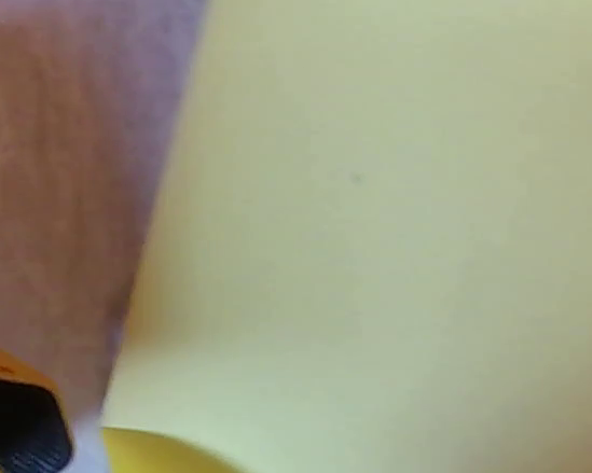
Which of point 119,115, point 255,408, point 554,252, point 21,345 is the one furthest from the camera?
point 21,345

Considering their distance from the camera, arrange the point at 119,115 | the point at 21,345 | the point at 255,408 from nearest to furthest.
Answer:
1. the point at 255,408
2. the point at 119,115
3. the point at 21,345

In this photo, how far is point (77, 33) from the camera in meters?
0.15

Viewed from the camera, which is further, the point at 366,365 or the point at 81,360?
the point at 81,360

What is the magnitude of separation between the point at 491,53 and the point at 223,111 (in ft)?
0.15

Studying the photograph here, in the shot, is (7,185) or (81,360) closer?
(81,360)

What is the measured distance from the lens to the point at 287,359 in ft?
0.35

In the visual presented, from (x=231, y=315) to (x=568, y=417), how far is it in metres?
0.06

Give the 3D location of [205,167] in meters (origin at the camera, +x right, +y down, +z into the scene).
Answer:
(-0.015, -0.011, 0.118)

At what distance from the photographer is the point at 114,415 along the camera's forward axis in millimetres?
138

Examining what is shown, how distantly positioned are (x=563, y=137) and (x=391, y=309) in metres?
0.03

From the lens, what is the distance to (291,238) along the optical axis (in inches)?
4.11

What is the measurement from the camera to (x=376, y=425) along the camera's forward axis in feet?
0.31

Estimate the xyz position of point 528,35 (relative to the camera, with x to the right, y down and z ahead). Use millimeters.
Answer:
(26, -24, 79)

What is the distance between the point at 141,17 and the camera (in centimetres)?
13.0

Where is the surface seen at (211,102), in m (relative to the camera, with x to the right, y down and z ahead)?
(-0.014, -0.022, 0.116)

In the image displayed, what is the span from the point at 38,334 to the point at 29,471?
4.4cm

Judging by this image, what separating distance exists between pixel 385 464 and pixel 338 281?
2.6 cm

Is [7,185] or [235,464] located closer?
[235,464]

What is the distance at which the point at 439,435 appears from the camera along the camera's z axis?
8.8 centimetres

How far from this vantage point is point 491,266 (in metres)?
0.08

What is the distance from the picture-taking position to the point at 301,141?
0.10 m
